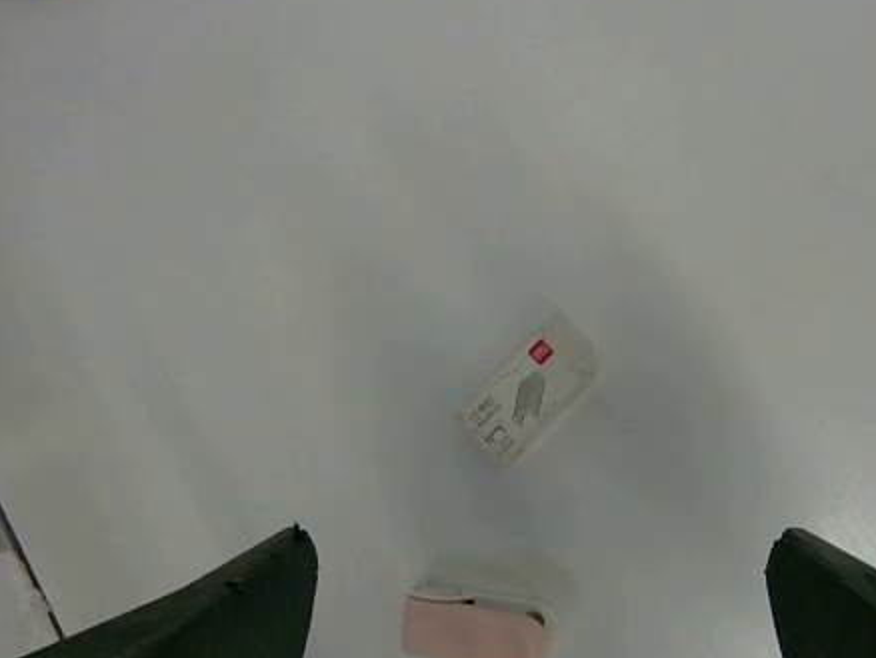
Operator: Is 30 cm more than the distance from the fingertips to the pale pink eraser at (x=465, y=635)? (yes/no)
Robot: yes
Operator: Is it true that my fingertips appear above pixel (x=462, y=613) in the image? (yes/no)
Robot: yes
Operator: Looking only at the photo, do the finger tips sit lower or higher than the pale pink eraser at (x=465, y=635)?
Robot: higher
